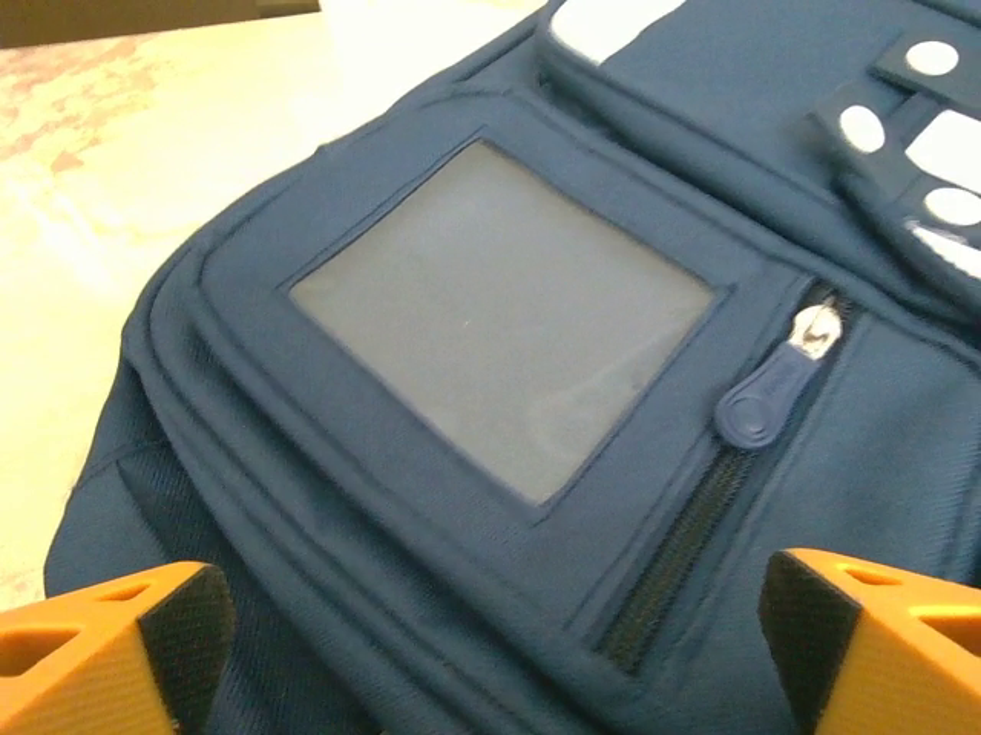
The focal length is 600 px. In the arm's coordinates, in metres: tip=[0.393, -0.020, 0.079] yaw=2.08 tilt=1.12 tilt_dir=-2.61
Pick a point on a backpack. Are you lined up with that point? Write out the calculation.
Backpack: at (549, 294)
Going straight down, the gripper lands at: (512, 674)
Offset right in the picture ≈ 0.013 m
Offset up in the picture ≈ 0.087 m
Picture right, in the arm's axes = (cos(yaw), sin(yaw)) = (cos(2.08), sin(2.08)) = (-0.487, 0.873)
Picture up, in the arm's axes = (-sin(yaw), cos(yaw)) = (-0.873, -0.487)
Move = offset right * picture right + offset up * picture up = 0.013 * (-0.487, 0.873) + 0.087 * (-0.873, -0.487) = (-0.082, -0.031) m
Goal = tip + move = (0.393, -0.020) + (-0.082, -0.031) = (0.311, -0.051) m
Length of the move = sqrt((-0.082)^2 + (-0.031)^2) = 0.088 m
Lined up (within 0.02 m)? 0.088 >= 0.02, so no
